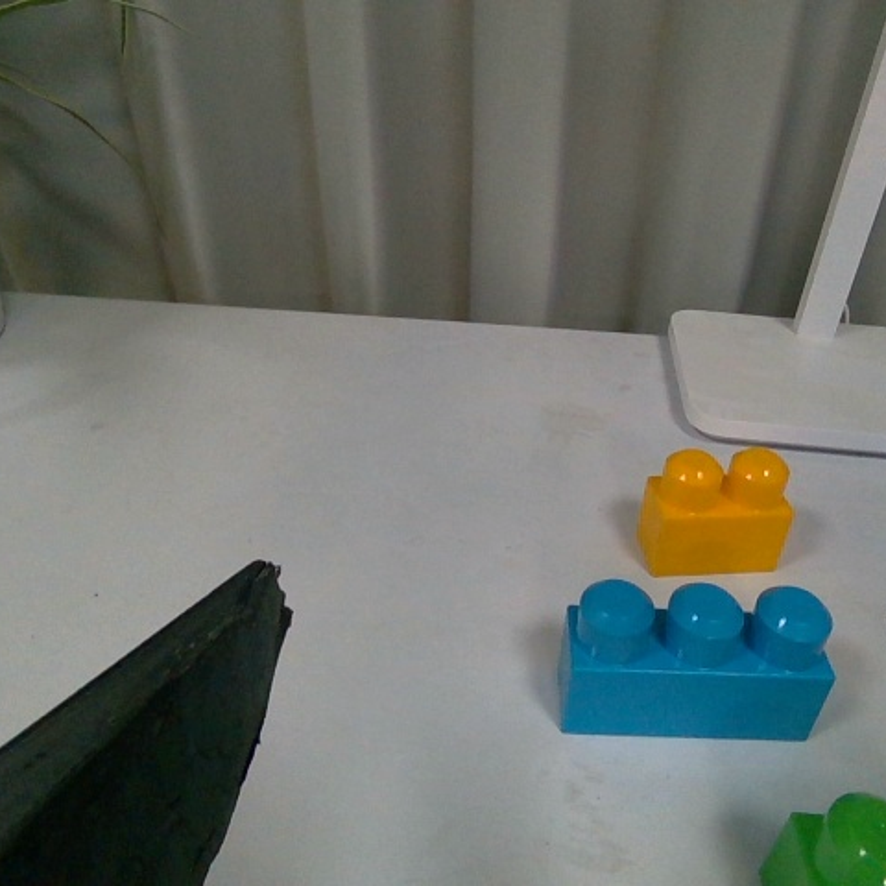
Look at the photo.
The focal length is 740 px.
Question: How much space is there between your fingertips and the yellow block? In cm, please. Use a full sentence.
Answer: The gap between the jaw tips and the yellow block is about 25.2 centimeters.

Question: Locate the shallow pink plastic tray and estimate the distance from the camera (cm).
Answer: I can't find the shallow pink plastic tray in this picture.

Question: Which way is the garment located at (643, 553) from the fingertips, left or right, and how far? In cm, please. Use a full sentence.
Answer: No garment in view, so I can't say.

